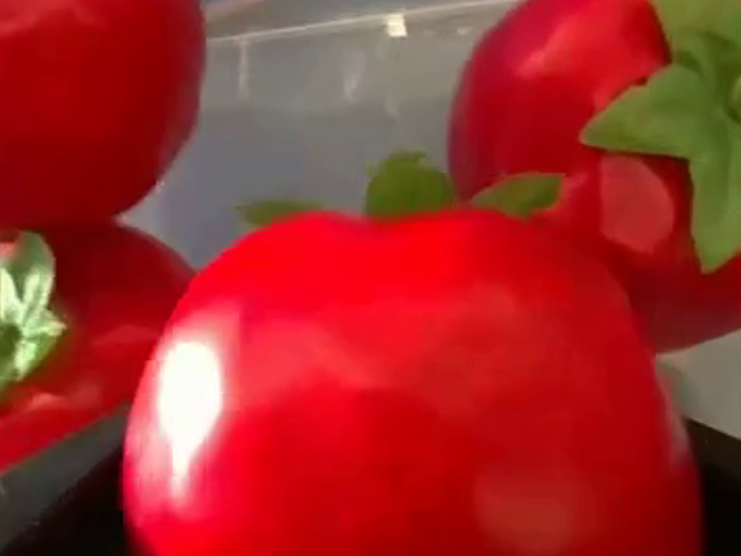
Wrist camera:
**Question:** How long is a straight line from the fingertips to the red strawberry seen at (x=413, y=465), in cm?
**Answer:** 4.7 centimetres

